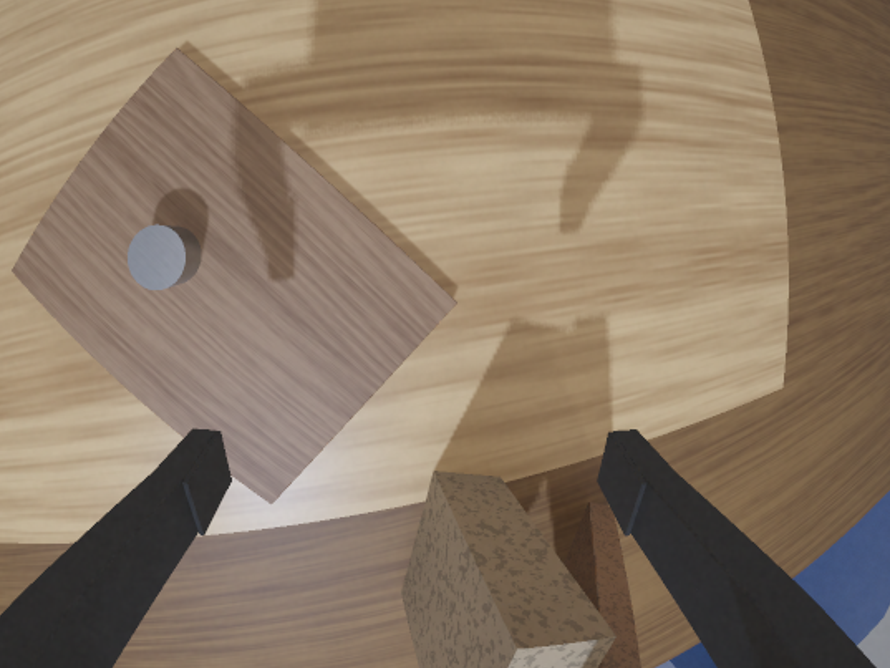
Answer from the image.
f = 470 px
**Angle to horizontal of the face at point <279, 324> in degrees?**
0 deg

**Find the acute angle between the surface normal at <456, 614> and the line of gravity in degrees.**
90 deg

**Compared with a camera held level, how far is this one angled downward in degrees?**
72 deg

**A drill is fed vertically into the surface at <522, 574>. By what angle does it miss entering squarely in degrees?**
90 deg

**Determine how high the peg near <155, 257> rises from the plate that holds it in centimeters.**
2.1 centimeters

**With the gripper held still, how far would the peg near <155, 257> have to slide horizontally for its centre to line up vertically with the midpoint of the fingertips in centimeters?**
9.8 centimeters

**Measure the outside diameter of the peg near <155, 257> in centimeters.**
2.4 centimeters

